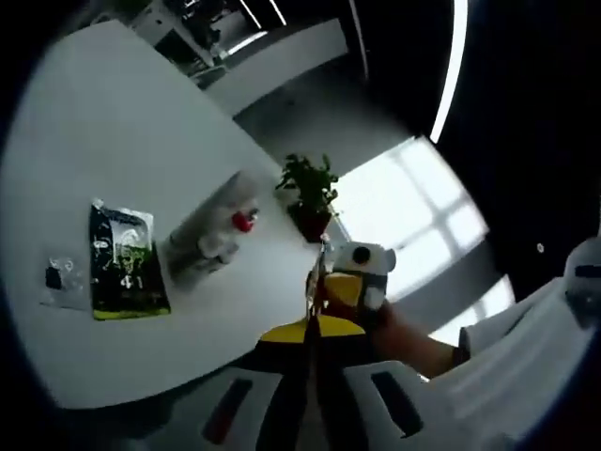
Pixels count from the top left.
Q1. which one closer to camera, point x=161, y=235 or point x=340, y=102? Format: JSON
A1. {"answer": "point x=161, y=235"}

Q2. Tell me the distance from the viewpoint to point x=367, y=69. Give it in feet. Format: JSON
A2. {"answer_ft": 7.9}

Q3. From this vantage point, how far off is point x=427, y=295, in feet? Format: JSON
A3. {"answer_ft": 6.6}

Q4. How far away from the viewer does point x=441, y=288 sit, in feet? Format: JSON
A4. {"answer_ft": 6.4}

